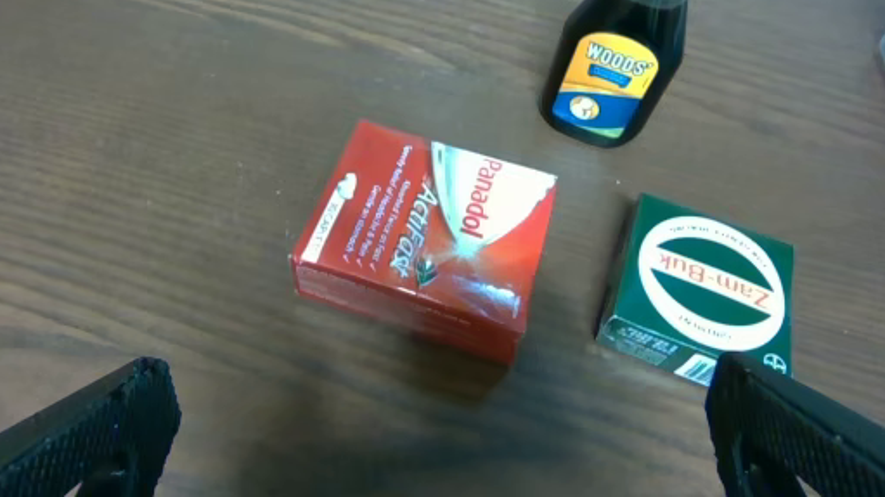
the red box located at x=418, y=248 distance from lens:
20.4 cm
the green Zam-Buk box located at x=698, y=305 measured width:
6.5 cm
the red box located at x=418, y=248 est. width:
8.3 cm
